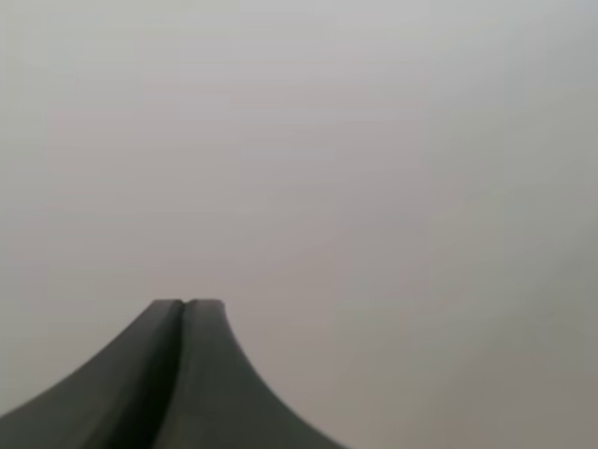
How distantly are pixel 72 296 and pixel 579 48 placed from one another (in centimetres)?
51.9

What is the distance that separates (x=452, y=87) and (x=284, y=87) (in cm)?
15.4

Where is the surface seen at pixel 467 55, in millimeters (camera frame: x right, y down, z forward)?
(154, -155, 535)

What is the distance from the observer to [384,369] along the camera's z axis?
54.6cm

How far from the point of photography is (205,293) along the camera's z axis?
1.734 ft

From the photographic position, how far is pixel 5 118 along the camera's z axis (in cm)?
50.6

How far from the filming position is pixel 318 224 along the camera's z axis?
1.749 ft

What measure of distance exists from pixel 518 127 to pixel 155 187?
1.102ft

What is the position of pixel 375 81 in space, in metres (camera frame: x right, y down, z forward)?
(0.069, -0.131, 0.530)

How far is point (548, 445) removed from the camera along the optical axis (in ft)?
1.840

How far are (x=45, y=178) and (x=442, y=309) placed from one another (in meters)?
0.381

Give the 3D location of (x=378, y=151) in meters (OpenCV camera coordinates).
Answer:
(0.071, -0.067, 0.534)

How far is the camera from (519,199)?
1.794 feet

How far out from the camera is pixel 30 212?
51.2cm

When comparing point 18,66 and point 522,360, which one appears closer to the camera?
point 18,66

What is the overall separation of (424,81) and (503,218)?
145mm

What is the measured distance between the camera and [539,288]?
552 millimetres

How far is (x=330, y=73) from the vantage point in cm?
52.6

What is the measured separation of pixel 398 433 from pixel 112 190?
1.121 feet
